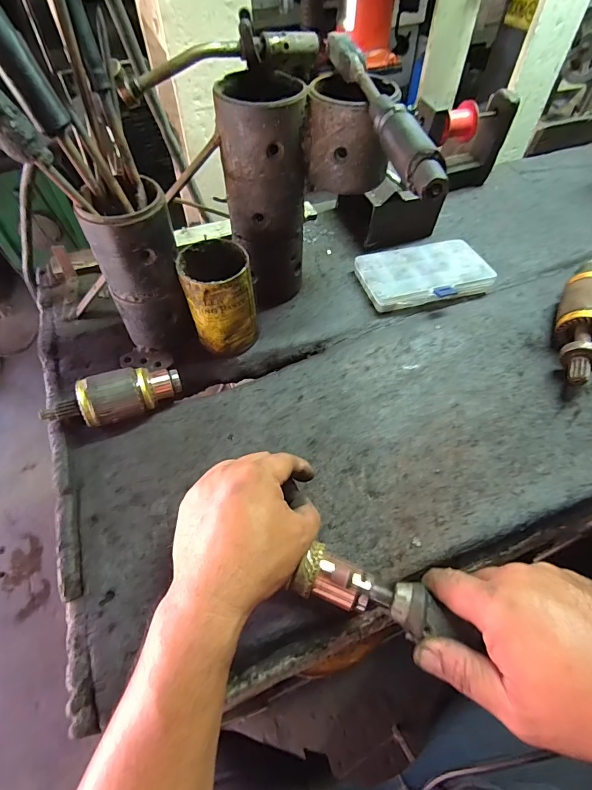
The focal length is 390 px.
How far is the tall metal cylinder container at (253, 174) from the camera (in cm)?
46.8
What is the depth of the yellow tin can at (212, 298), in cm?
45.4
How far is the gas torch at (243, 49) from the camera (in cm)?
38.2
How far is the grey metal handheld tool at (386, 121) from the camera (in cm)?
33.4
